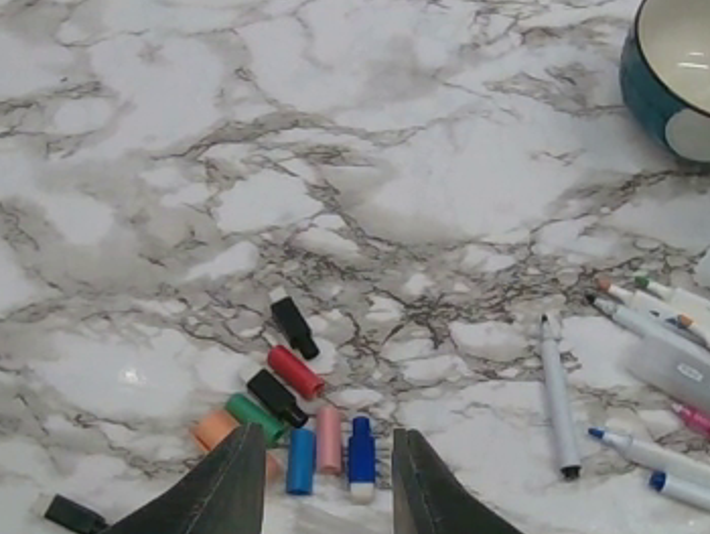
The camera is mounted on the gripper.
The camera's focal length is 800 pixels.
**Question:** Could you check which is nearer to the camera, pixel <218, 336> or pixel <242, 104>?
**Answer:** pixel <218, 336>

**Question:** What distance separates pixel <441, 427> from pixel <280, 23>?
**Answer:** approximately 28.4 cm

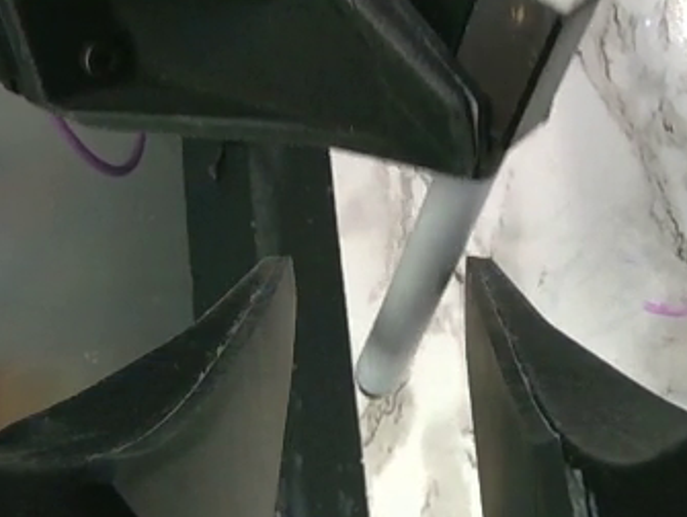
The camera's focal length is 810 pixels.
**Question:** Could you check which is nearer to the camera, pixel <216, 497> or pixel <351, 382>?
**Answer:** pixel <216, 497>

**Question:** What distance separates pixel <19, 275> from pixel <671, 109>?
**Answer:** approximately 53.3 cm

